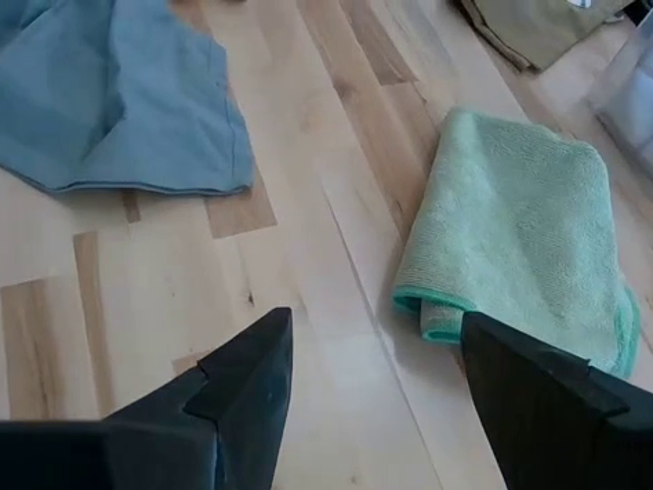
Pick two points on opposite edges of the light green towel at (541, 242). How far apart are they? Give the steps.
True size ~ 14.7 cm
Opposite edges: (416, 219), (616, 256)
Size in the image = sqrt((616 - 416)**2 + (256 - 219)**2) = 203 px
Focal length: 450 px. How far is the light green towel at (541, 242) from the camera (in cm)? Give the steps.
Depth = focal length * true size / size in the image = 450 * 14.7 / 203 = 32.6 cm
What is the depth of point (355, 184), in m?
0.356
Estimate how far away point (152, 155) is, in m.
0.298
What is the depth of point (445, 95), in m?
0.419
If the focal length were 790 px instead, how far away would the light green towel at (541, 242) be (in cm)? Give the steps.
Depth = focal length * true size / size in the image = 790 * 14.7 / 203 = 57.2 cm
